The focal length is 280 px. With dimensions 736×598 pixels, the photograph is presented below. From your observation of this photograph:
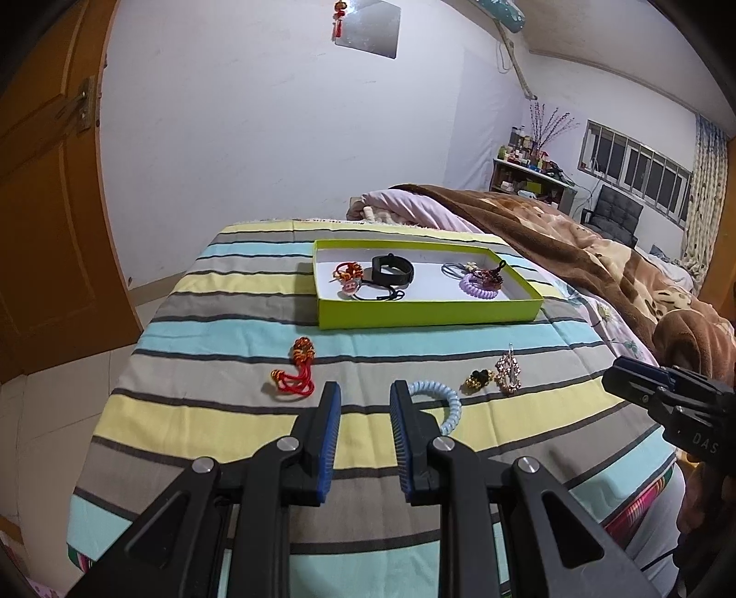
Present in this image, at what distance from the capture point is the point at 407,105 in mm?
1305

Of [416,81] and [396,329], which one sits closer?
[396,329]

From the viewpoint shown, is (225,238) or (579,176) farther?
(579,176)

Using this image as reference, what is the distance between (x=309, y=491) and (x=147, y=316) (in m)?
1.291

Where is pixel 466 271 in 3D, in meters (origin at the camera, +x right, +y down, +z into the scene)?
(0.157, -0.068, 0.406)

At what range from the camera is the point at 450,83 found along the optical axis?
4.401ft

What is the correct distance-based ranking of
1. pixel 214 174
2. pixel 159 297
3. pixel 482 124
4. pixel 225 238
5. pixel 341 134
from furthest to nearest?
1. pixel 482 124
2. pixel 341 134
3. pixel 159 297
4. pixel 214 174
5. pixel 225 238

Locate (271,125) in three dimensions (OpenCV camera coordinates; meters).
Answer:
(-0.407, -0.847, 1.004)

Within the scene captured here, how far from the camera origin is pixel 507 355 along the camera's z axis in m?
0.261

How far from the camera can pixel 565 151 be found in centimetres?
175.9

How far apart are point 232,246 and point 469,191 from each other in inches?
36.93

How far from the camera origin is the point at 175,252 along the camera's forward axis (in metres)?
1.067

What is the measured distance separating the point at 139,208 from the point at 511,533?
1372 mm

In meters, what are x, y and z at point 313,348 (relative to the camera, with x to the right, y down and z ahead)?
(-0.044, 0.029, 0.249)

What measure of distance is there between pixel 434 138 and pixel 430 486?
197.2cm

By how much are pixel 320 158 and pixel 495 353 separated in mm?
1320

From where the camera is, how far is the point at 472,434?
0.628 feet

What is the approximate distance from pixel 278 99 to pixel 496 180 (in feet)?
6.524

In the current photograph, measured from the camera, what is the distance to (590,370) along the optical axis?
0.253 m

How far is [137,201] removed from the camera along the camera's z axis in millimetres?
831

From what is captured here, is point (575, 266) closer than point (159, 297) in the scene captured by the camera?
Yes

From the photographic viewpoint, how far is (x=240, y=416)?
7.23 inches

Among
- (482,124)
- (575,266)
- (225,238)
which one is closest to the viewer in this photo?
(225,238)
